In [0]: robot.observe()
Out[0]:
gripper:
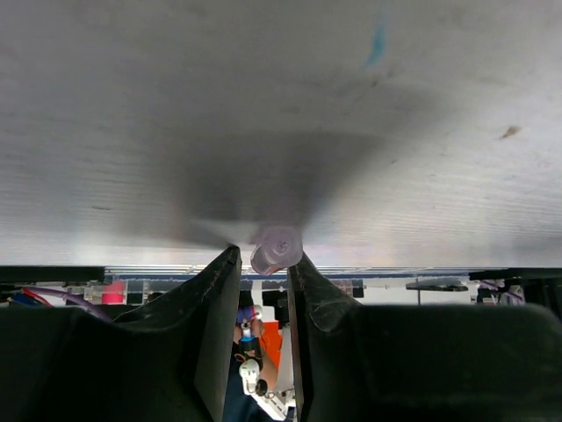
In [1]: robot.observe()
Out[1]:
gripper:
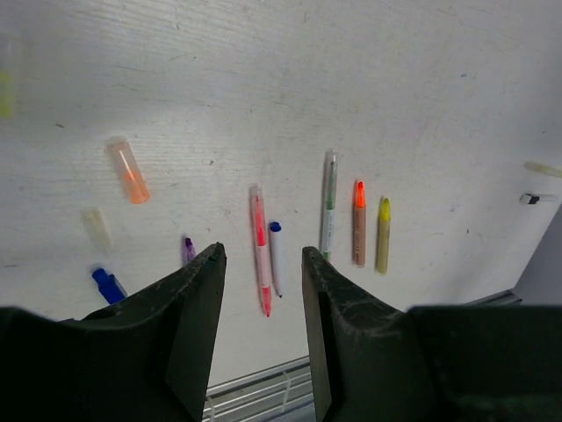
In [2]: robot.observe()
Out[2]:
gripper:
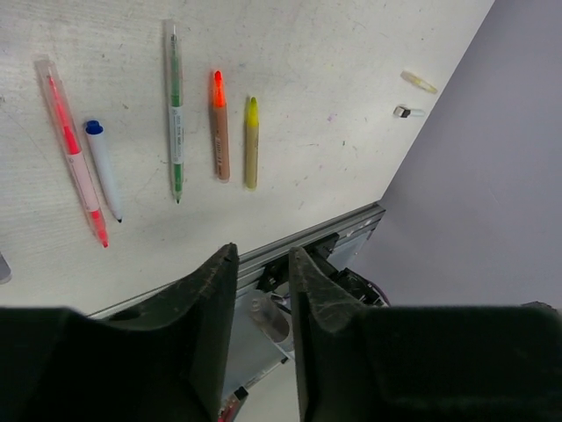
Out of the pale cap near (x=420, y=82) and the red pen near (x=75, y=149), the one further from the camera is the pale cap.
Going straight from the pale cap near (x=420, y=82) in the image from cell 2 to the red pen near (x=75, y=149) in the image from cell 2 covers 0.489m.
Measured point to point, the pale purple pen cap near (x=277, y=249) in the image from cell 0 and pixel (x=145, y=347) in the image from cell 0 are 0.067m apart.
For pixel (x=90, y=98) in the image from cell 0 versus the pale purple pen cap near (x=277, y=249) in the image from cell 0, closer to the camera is pixel (x=90, y=98) in the image from cell 0.
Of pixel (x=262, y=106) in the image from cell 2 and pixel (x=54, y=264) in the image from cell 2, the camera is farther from pixel (x=262, y=106) in the image from cell 2.
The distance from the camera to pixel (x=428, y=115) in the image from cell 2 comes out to 0.677m.
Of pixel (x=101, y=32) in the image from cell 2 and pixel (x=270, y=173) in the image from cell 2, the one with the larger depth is pixel (x=270, y=173) in the image from cell 2.
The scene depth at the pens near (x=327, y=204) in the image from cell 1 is 0.318m.
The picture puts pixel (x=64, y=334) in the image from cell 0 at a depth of 0.034m.
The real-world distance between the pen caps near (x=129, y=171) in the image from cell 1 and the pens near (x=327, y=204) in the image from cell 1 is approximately 0.173m.
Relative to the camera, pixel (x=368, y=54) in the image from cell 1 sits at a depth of 0.272m.
